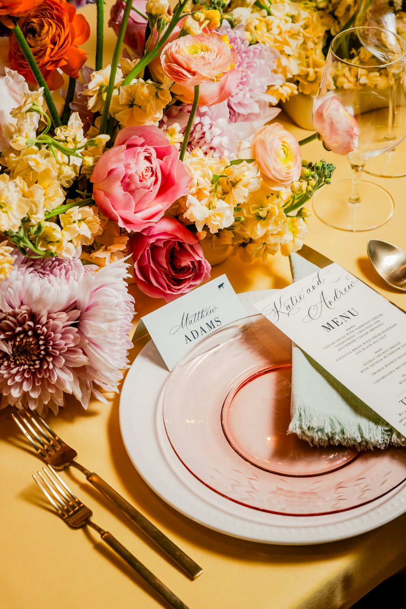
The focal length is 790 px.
**Question:** How wide does the hand have to open to take the coral rose at pixel column 139, row 177?
A. 0.081 m
B. 0.141 m
**Answer:** A

**Question:** Which one is physically bigger: the gold fork at pixel column 68, row 457, or the place card at pixel column 191, row 318?
A. the place card
B. the gold fork
**Answer:** B

**Question:** Compute the depth of the gold fork at pixel column 68, row 457 in camera coordinates.
A. 1.976 m
B. 0.619 m
C. 1.106 m
**Answer:** B

**Question:** Estimate the physical length of the pink blossom at pixel column 217, row 127 from the picture.
A. 0.065 m
B. 0.165 m
C. 0.103 m
**Answer:** C

**Question:** The gold cutlery handle at pixel column 147, row 527 less wide than 0.02 m?
A. Yes
B. No
**Answer:** A

